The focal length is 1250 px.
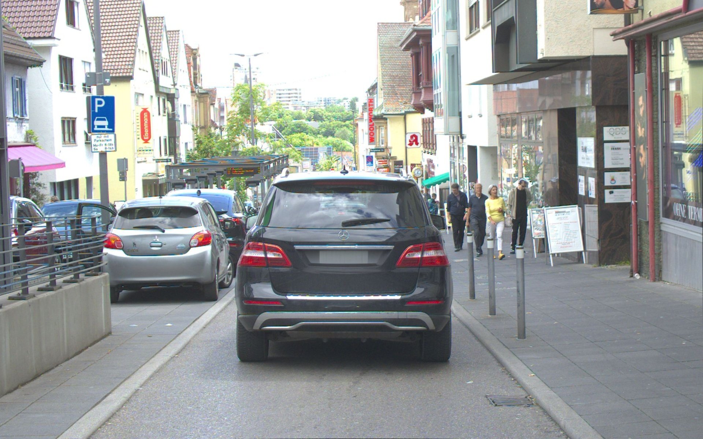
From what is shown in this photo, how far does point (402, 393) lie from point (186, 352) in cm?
304

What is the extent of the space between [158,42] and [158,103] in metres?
3.96

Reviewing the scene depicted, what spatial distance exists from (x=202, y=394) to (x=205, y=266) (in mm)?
7841

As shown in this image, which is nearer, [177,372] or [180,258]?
[177,372]

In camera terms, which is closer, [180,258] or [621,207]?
[180,258]

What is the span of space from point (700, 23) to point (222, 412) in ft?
30.5

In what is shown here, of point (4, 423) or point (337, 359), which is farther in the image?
point (337, 359)

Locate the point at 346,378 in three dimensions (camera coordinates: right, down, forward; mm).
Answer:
(-20, 1365, 10527)

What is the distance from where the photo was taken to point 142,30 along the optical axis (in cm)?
7526

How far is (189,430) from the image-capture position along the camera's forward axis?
8282 millimetres

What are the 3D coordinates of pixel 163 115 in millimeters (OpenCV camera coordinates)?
(-10869, -5817, 73518)

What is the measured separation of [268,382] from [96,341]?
264cm

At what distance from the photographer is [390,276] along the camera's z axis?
410 inches

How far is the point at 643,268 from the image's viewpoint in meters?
18.8

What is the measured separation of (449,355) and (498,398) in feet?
4.89

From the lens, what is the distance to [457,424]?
838 centimetres

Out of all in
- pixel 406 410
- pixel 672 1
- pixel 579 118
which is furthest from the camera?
pixel 579 118

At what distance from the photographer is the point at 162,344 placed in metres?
12.7

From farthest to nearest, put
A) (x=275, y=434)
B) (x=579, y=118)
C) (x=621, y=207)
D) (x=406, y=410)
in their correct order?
(x=579, y=118) → (x=621, y=207) → (x=406, y=410) → (x=275, y=434)

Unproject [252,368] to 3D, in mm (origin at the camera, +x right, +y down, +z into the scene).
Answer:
(-849, 1341, 11043)

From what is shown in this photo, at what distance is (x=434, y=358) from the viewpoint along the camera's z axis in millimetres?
10924

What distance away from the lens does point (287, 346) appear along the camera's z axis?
441 inches

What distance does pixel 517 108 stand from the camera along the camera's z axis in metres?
32.7
